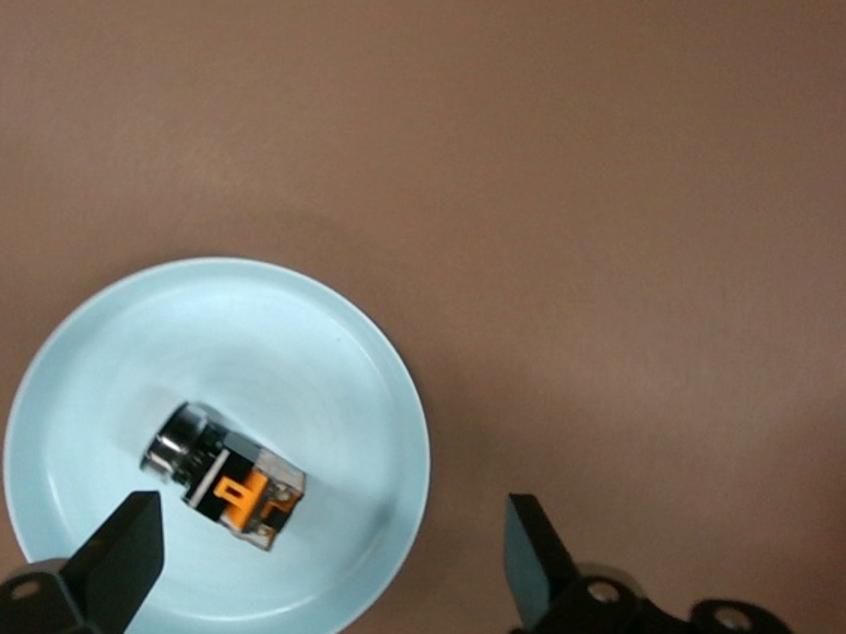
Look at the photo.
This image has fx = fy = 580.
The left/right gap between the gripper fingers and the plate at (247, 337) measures 5 cm to the left.
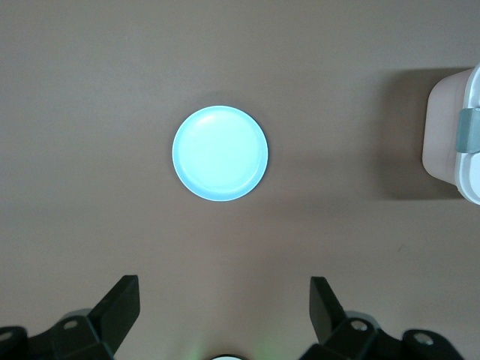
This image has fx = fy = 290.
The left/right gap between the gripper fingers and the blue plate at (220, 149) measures 3 cm to the left.
